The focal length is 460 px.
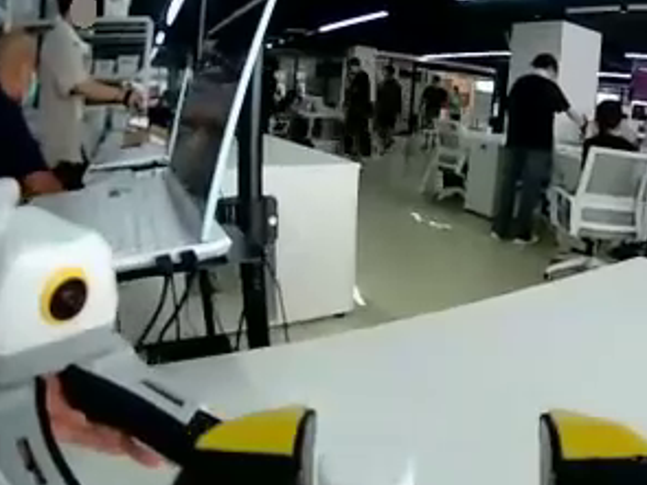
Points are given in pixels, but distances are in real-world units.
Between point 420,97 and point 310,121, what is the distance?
138.0 centimetres

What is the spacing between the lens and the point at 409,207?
4377 mm

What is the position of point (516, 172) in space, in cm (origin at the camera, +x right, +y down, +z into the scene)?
(148.0, -54.1, 330.2)

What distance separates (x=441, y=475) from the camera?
1.121 feet

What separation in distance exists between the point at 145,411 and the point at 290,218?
69.96 inches

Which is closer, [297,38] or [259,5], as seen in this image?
[259,5]

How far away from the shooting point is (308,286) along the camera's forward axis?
6.958 feet

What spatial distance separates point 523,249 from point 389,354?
3.078m

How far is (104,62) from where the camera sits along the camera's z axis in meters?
4.248

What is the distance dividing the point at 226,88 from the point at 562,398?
0.475 m

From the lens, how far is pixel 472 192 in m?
4.190

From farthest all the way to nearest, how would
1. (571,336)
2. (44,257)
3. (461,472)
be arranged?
1. (571,336)
2. (461,472)
3. (44,257)

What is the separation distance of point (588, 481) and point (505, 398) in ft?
1.342

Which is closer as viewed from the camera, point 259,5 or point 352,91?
point 259,5

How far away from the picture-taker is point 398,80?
5327 mm

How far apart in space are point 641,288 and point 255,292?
0.668 metres

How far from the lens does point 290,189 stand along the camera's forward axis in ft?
6.322

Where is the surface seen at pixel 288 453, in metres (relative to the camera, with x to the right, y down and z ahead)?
(-0.009, 0.043, 0.088)

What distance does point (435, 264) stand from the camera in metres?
2.943

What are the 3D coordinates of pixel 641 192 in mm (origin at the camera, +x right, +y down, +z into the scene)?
(1932, -295, 2325)

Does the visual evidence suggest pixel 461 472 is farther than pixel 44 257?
Yes

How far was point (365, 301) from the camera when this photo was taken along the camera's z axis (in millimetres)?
2421

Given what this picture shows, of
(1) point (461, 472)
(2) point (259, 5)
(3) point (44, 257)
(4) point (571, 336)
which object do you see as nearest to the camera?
(3) point (44, 257)
